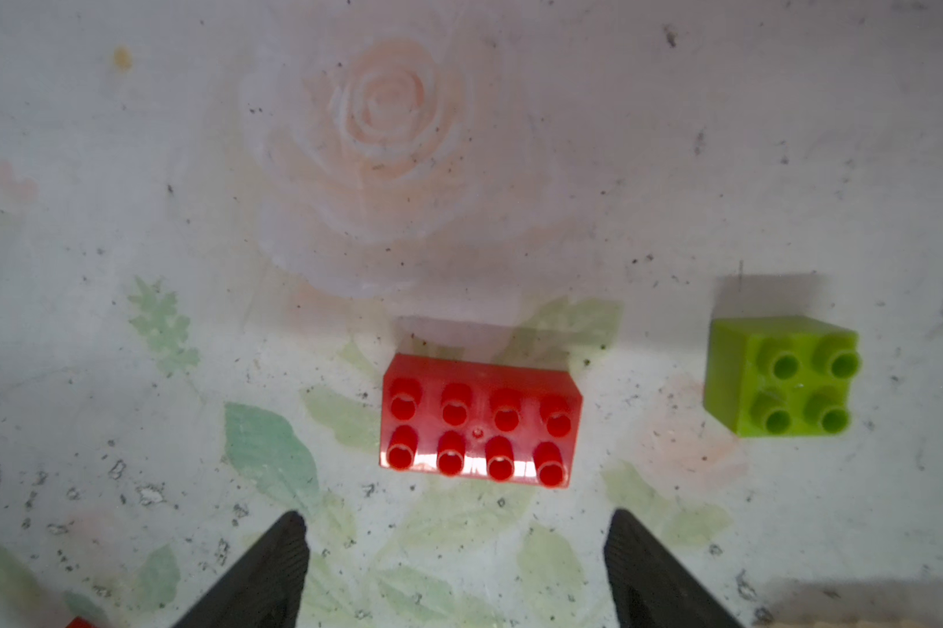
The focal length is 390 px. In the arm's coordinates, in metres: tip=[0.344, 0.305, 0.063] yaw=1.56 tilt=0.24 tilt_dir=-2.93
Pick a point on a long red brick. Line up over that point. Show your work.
Long red brick: pixel (478, 421)
Spot straight below the gripper: (463, 449)
Error right in the image ≈ 0.005 m
Error up in the image ≈ 0.008 m
Image right, in the arm's axes = (cos(yaw), sin(yaw)) = (cos(1.56), sin(1.56)) = (0.011, 1.000)
Image up, in the arm's axes = (-sin(yaw), cos(yaw)) = (-1.000, 0.011)
Move = error right · image right + error up · image up = 0.005 · (0.011, 1.000) + 0.008 · (-1.000, 0.011) = (-0.008, 0.005) m
New position = tip + move = (0.344, 0.305) + (-0.008, 0.005) = (0.336, 0.310) m
Length of the move = √((-0.008)² + 0.005²) = 0.009 m
Already lined up (within 0.02 m)? 0.009 < 0.02, so yes
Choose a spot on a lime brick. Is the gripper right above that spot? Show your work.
Lime brick: pixel (781, 376)
Spot straight below the gripper: (463, 449)
Error right in the image ≈ 0.096 m
Error up in the image ≈ 0.026 m
Image right, in the arm's axes = (cos(yaw), sin(yaw)) = (cos(1.56), sin(1.56)) = (0.011, 1.000)
Image up, in the arm's axes = (-sin(yaw), cos(yaw)) = (-1.000, 0.011)
Move = error right · image right + error up · image up = 0.096 · (0.011, 1.000) + 0.026 · (-1.000, 0.011) = (-0.025, 0.096) m
New position = tip + move = (0.344, 0.305) + (-0.025, 0.096) = (0.319, 0.401) m
Length of the move = √((-0.025)² + 0.096²) = 0.099 m
Lined up (within 0.02 m)? 0.099 ≥ 0.02, so no
